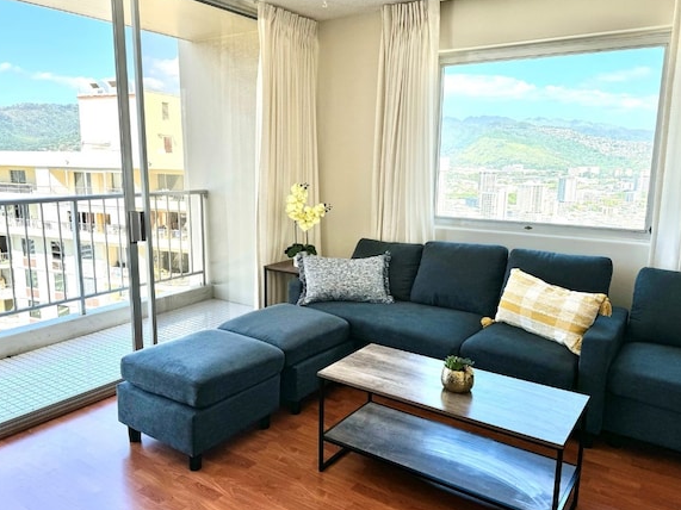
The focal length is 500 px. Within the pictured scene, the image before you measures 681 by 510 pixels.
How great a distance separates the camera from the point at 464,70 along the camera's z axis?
12.2 feet

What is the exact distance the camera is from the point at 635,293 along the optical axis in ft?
9.66

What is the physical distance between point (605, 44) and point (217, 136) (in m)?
2.76

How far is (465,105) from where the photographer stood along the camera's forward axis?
3.76 meters

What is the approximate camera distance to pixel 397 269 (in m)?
3.69

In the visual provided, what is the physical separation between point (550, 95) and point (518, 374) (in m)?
1.94

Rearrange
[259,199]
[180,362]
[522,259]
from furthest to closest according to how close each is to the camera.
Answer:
1. [259,199]
2. [522,259]
3. [180,362]

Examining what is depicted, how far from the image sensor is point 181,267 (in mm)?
3895

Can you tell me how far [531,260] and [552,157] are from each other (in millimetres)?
766

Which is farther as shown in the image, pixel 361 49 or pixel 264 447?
pixel 361 49

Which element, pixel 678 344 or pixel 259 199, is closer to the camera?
pixel 678 344

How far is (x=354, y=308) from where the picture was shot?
3.40 m

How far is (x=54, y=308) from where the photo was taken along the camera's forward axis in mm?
3997

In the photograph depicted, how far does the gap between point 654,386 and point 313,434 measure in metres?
1.70

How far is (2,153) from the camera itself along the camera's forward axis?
3.10 meters

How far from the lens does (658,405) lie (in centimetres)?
237

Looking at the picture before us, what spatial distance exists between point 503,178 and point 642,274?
1.13 metres

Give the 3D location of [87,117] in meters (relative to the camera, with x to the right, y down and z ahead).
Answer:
(-1.73, -0.94, 3.47)

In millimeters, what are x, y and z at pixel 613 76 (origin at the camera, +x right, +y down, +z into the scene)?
(1730, -1128, 3176)

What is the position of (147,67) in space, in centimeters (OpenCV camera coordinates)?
(-117, -114, 307)

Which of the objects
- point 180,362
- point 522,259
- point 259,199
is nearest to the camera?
point 180,362

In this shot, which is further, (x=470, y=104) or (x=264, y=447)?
(x=470, y=104)

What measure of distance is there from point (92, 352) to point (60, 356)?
0.68ft
